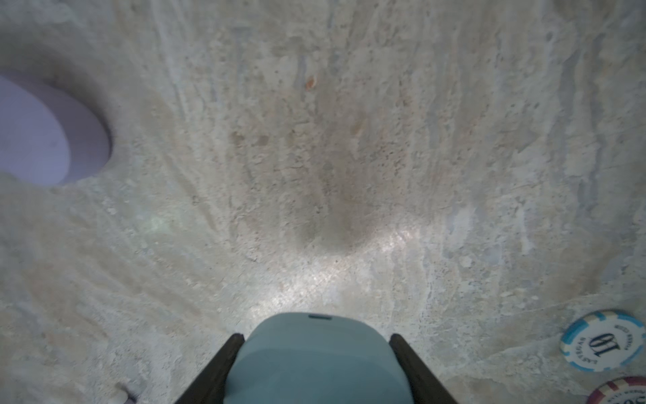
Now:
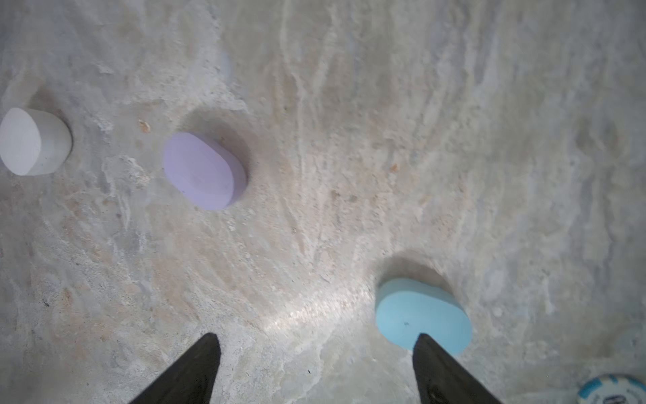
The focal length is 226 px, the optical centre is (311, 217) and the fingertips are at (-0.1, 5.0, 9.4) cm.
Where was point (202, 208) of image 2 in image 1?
[61, 189]
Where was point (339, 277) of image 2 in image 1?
[268, 252]
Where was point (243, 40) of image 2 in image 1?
out of view
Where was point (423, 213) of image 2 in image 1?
[359, 146]
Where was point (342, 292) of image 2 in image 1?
[275, 271]
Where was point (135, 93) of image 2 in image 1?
out of view
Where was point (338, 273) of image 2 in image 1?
[265, 248]
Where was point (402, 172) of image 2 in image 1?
[322, 87]
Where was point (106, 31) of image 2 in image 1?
out of view
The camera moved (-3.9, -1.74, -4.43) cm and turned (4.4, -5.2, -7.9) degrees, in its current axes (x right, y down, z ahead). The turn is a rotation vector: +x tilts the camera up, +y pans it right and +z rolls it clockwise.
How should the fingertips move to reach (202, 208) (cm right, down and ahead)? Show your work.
In image 1: (61, 189)
Lens distortion: small
Corrected for the turn = (61, 189) rotated by (-4.4, 5.2, 7.9) degrees = (109, 179)
Parallax in x = 109 - 202 = -93 px
Pixels from centre = 109 - 311 = -202 px
Depth = (focal length · move right - pixels from centre · move ahead) / parallax = (226 · (-3.9) - (-202) · (-4.43)) / (-93) = (-881.4 - 894.86) / (-93) = -1776.26 / (-93) = 19.1 cm
Right of the camera = (x - centre x) · depth / focal length = (202 - 311) · 19.1 / 226 = -9.2 cm
Down from the camera = (y - centre y) · depth / focal length = (208 - 217) · 19.1 / 226 = -0.8 cm
From the fingertips = (right, down, depth) - fingertips = (-9.2, -0.8, 19.1) - (-0.1, 5.0, 9.4) = (-9.1, -5.8, 9.7) cm
Between the fingers? no
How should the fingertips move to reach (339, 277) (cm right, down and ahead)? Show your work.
In image 1: (268, 252)
Lens distortion: small
Corrected for the turn = (268, 252) rotated by (-4.4, 5.2, 7.9) degrees = (283, 264)
Parallax in x = 283 - 339 = -56 px
Pixels from centre = 283 - 311 = -28 px
Depth = (focal length · move right - pixels from centre · move ahead) / parallax = (226 · (-3.9) - (-28) · (-4.43)) / (-56) = (-881.4 - 124.04) / (-56) = -1005.44 / (-56) = 18.0 cm
Right of the camera ≈ 2.2 cm
Down from the camera ≈ 4.4 cm
From the fingertips = (right, down, depth) - fingertips = (2.2, 4.4, 18.0) - (-0.1, 5.0, 9.4) = (2.3, -0.6, 8.6) cm
Between the fingers? no
